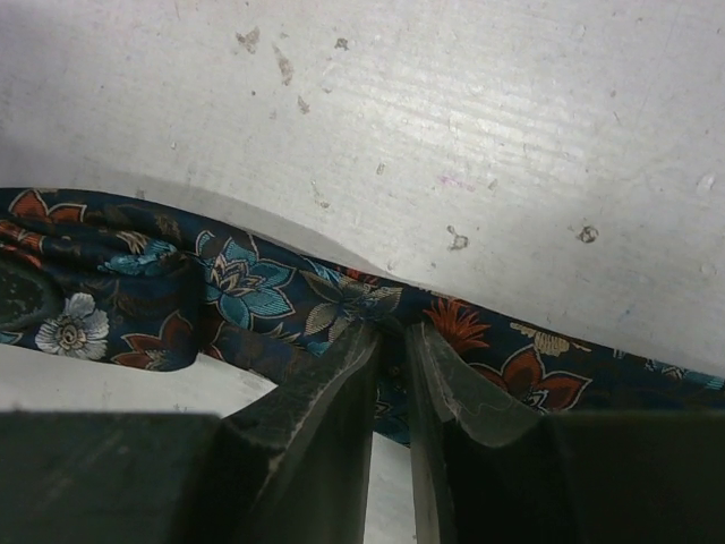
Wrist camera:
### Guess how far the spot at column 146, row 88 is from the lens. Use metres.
roughly 0.179 m

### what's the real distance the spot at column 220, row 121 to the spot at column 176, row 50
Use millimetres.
roughly 30 mm

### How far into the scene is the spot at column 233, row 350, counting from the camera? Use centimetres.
roughly 16.6 cm

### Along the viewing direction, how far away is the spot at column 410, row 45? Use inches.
roughly 5.8 in

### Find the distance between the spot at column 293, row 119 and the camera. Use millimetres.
roughly 162 mm

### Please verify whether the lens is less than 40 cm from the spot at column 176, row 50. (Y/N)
Y

